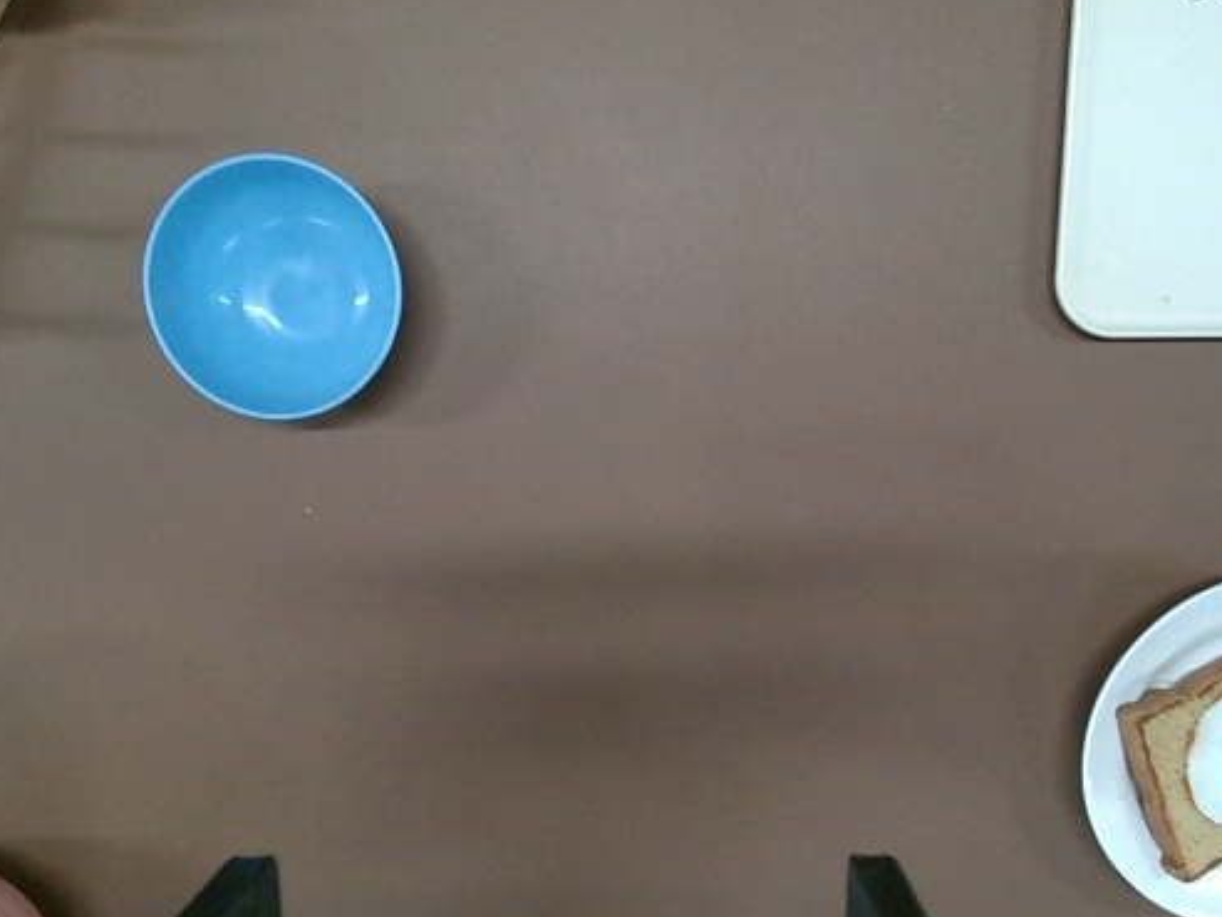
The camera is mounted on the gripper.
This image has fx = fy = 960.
1. will need to grip the blue bowl, how wide is it
A rough figure will do.
Roughly 135 mm.
2. depth from camera for the blue bowl
A rough figure will do.
About 538 mm.
